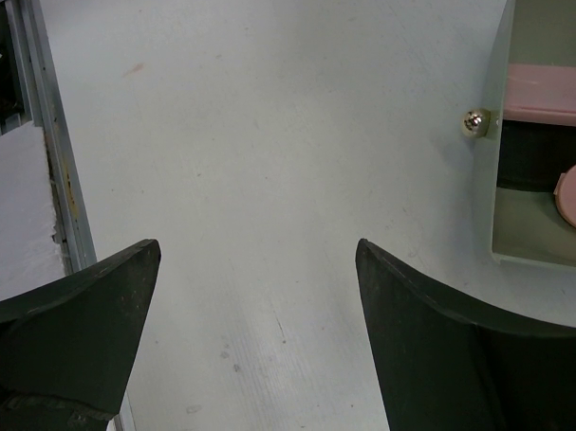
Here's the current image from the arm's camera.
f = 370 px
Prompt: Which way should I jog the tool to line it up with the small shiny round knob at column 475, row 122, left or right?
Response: Right

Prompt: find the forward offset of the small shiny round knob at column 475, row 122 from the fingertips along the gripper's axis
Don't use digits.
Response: One hundred forty-four millimetres

